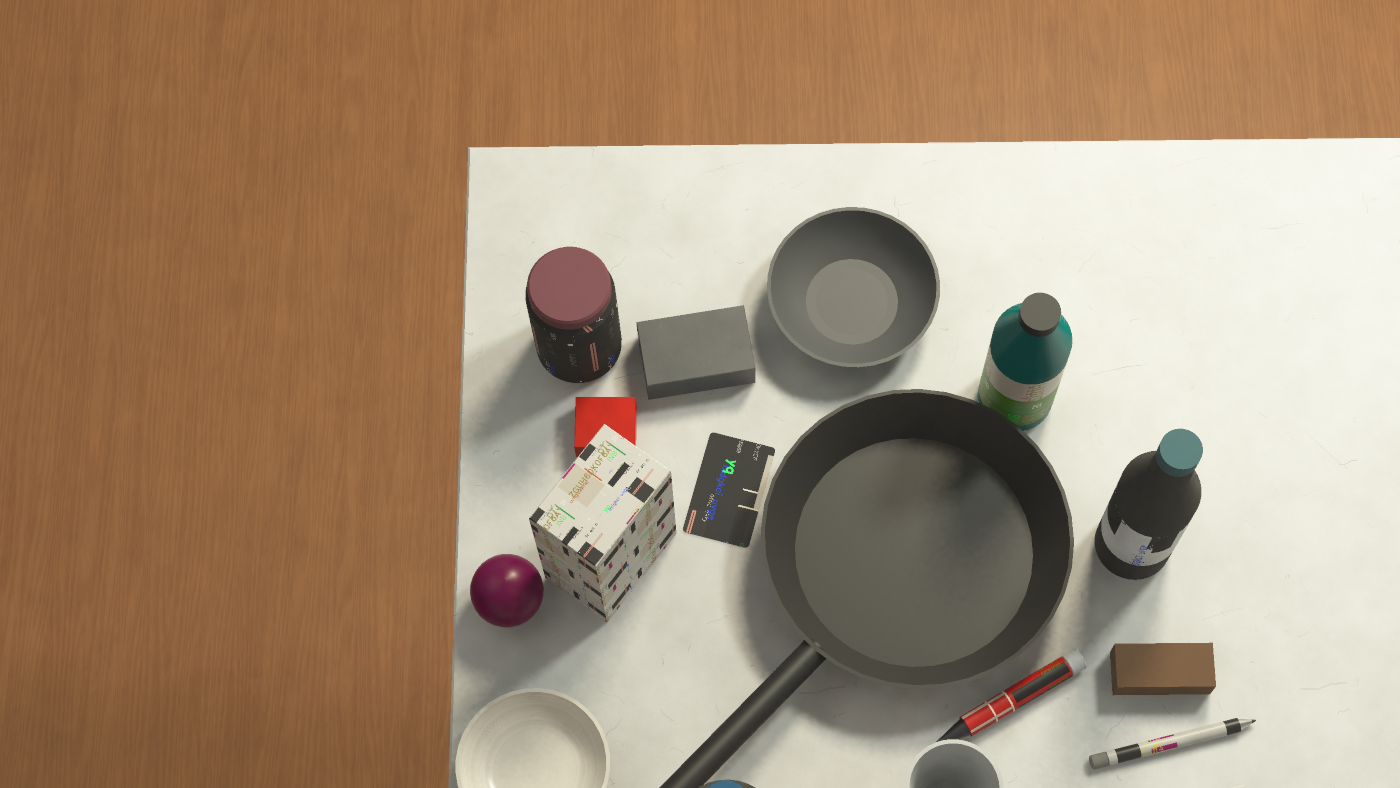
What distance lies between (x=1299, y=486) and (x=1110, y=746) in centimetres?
26.2

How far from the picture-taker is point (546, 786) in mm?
1892

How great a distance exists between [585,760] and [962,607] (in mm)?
314

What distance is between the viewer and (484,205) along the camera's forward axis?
2.06m

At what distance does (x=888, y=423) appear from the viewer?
77.57 inches

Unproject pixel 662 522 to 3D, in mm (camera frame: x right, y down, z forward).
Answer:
(-28, 98, 1893)

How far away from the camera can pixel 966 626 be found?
192.9cm

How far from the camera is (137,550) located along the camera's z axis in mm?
2881

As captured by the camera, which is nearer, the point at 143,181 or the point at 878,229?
the point at 878,229

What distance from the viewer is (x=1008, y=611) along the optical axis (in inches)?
76.09

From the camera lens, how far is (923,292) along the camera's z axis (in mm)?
2006

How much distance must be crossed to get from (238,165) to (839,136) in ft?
2.41

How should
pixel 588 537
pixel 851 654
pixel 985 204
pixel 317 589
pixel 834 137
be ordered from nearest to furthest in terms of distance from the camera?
pixel 588 537
pixel 851 654
pixel 985 204
pixel 317 589
pixel 834 137

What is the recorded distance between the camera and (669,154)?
207.5 cm

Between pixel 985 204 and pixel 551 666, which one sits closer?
pixel 551 666

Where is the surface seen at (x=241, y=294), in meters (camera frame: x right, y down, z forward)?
(-0.550, -0.119, 2.988)

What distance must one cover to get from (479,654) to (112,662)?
1037mm
